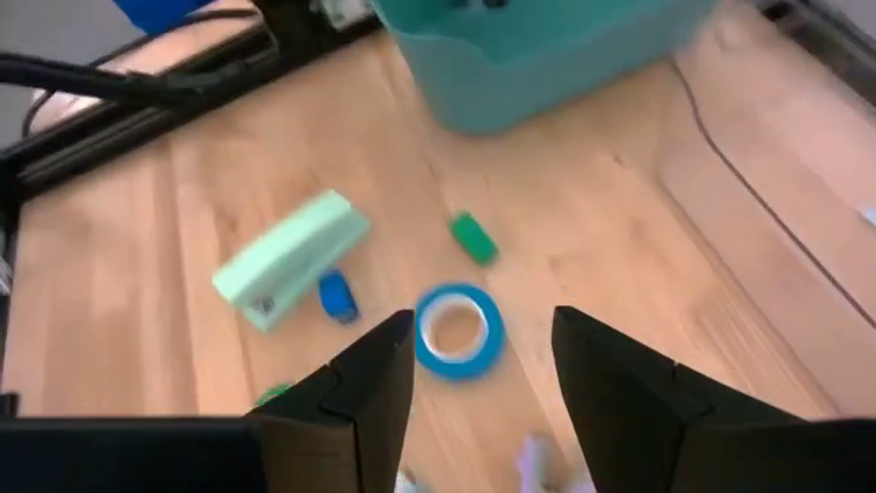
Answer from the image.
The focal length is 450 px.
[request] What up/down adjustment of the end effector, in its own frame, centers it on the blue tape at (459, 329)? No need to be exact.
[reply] Down by 10 cm.
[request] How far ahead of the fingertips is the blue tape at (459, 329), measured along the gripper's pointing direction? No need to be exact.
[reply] 17 cm.
